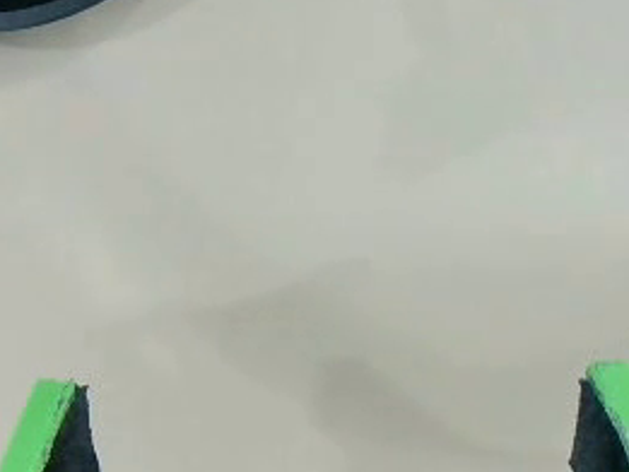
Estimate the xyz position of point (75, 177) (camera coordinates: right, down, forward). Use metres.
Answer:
(-0.059, -0.014, 0.211)

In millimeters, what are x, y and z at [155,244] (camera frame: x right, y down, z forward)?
(-39, 2, 214)

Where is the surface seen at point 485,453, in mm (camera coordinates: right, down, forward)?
(45, 58, 224)

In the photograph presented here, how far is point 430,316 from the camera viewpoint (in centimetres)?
21.9

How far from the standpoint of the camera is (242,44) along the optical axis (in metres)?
0.209

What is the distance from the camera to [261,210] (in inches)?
8.42

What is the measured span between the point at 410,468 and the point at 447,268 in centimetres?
5.4

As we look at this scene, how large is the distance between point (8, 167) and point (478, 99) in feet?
0.391

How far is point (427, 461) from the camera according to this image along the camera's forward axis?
223 millimetres

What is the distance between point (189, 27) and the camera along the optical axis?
208 millimetres

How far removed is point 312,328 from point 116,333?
0.049 meters

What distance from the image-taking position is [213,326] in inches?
8.52

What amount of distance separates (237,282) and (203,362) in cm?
2.2

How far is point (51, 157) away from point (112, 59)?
0.029 meters

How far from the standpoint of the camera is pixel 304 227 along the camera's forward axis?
0.215 m

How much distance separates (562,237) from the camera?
0.219 metres

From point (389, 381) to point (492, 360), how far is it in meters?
0.027

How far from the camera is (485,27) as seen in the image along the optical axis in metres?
0.212
